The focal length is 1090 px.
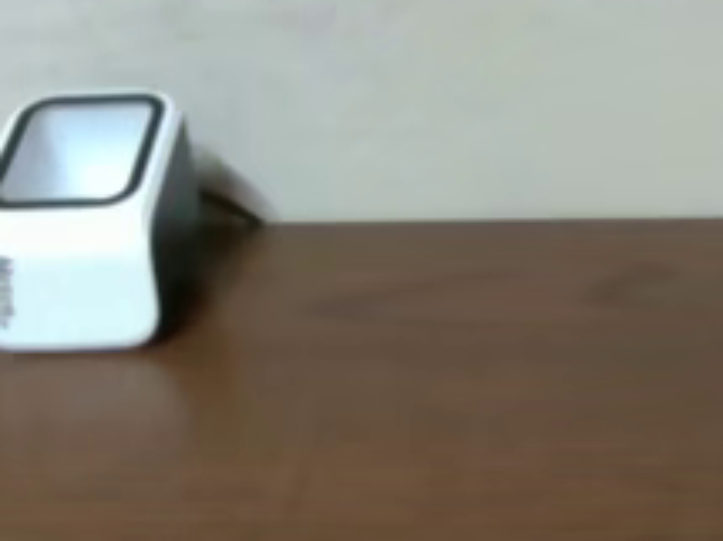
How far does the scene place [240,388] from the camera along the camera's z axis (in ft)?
1.578

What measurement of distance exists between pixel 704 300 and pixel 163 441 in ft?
0.827

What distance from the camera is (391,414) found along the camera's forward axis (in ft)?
1.461

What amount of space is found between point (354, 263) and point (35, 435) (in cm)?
18.6

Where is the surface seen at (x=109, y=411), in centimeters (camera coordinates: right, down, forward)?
(-10.4, 6.0, 47.6)

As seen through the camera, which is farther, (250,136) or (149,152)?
(250,136)

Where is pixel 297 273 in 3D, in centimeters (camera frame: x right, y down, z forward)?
(-3.1, 0.3, 58.0)

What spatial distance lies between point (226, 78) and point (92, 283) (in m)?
0.159

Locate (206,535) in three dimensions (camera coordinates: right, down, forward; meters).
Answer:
(-0.053, 0.094, 0.389)

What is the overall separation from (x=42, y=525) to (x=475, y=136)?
1.007 feet

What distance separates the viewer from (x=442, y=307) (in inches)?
20.69

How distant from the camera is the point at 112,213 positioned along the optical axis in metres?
0.504

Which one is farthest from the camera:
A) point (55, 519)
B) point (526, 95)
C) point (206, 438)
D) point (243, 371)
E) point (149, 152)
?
point (526, 95)

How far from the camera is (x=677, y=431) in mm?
406

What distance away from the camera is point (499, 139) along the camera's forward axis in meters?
0.595

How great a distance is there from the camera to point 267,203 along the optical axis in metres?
0.638

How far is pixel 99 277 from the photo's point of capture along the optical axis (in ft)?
1.648

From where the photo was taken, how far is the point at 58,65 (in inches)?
24.71

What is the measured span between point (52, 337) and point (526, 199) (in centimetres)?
25.5

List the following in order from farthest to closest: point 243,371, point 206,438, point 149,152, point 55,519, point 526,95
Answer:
point 526,95, point 149,152, point 243,371, point 206,438, point 55,519

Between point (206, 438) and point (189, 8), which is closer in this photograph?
point (206, 438)

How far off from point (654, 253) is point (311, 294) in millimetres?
176

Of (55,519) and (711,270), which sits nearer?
(55,519)
